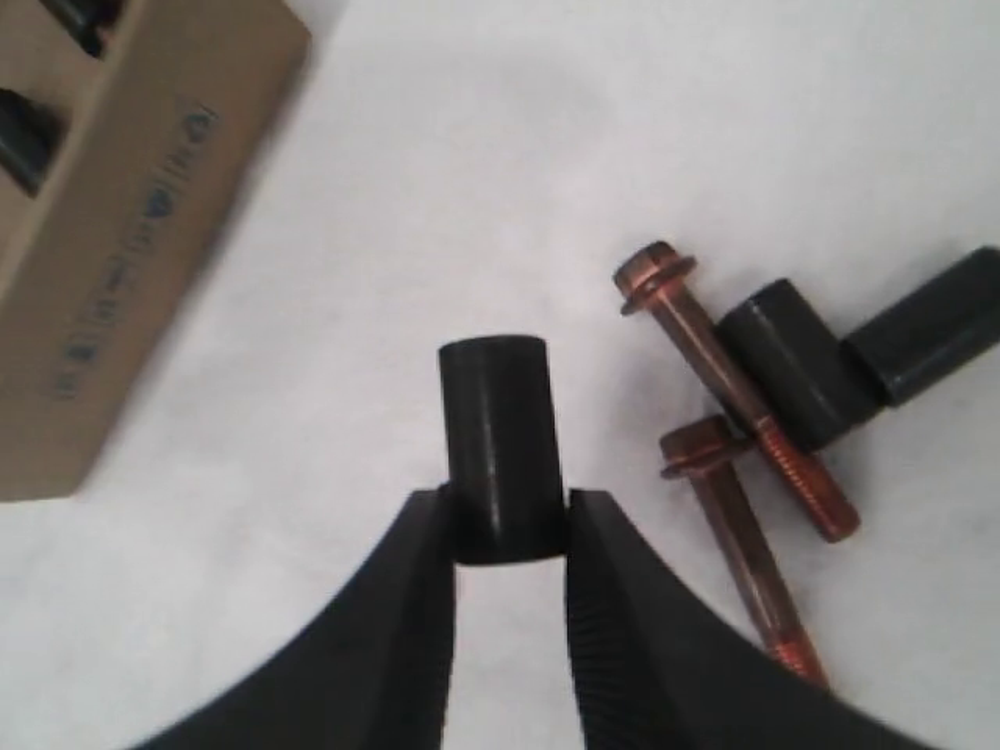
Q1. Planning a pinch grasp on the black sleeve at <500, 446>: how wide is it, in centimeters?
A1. Approx. 1.7 cm

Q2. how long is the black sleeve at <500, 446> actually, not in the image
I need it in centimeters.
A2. Approx. 3.4 cm

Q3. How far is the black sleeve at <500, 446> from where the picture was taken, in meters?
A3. Approx. 0.114 m

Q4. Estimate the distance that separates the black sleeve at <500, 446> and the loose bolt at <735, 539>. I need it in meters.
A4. Approx. 0.081 m

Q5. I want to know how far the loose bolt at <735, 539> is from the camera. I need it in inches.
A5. Approx. 6.7 in

